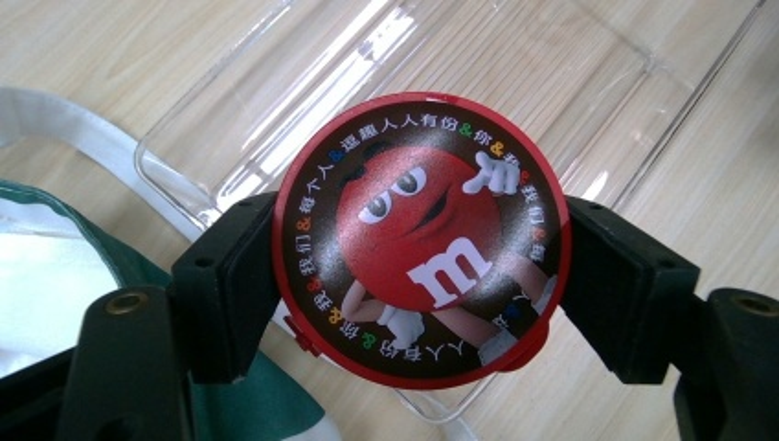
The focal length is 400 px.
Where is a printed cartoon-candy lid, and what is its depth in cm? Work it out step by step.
Position in the image: (423, 234)
Edge pixels: (420, 92), (420, 388)
Apparent span = 388 - 92 = 296 px
Actual span ≈ 5.6 cm
Distance = focal length * actual span / apparent span = 400 * 5.6 / 296 = 7.6 cm
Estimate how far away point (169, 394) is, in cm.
5.0
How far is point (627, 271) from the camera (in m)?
0.07
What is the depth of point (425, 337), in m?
0.07
